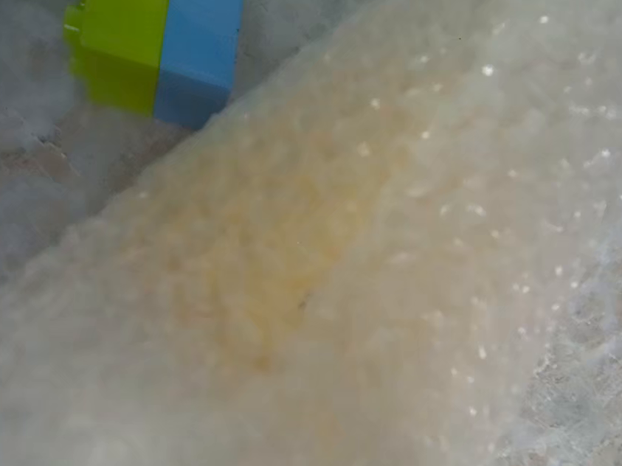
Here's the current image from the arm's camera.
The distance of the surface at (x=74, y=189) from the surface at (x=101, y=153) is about 1.3 centimeters.
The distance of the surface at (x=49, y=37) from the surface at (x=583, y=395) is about 23.8 centimeters.
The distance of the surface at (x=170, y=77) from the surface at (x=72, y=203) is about 4.7 centimeters.
